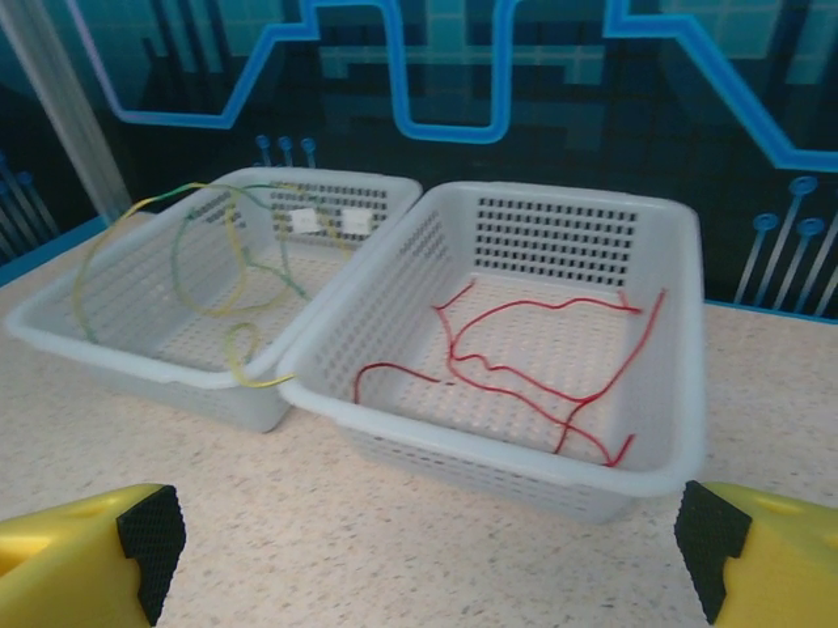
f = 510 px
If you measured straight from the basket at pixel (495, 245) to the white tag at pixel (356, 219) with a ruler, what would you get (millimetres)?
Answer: 172 millimeters.
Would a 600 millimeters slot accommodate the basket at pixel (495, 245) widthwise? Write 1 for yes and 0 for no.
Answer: 1
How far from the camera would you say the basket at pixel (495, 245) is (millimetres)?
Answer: 573 millimeters.
